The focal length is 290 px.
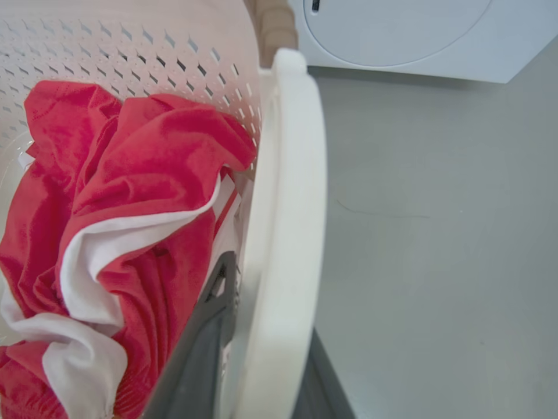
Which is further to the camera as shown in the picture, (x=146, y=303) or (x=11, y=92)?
(x=11, y=92)

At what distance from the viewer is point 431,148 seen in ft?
0.682

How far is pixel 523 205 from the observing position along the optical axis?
0.200 meters

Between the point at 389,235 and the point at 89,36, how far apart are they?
20.8 centimetres

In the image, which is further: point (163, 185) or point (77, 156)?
point (77, 156)

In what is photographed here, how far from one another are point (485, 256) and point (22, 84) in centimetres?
31.9

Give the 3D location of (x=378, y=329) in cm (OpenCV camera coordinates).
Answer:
(6.4, 7.8, 19.4)

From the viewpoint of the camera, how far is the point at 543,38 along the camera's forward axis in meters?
0.174

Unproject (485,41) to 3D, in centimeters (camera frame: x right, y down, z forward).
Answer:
(12.4, -10.1, 18.2)

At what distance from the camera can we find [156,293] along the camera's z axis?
130 millimetres

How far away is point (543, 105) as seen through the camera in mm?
208

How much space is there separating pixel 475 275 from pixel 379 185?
8.1cm

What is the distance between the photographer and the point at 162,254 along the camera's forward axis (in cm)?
13.2

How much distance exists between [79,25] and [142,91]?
0.041 meters

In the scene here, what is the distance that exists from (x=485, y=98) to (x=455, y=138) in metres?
0.036

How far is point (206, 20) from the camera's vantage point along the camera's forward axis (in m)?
0.105

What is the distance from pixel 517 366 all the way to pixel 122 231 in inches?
9.42

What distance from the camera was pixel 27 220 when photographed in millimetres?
155

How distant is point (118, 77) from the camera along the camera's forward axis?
0.478ft

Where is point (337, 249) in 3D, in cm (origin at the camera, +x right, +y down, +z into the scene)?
(4.0, 2.8, 20.4)
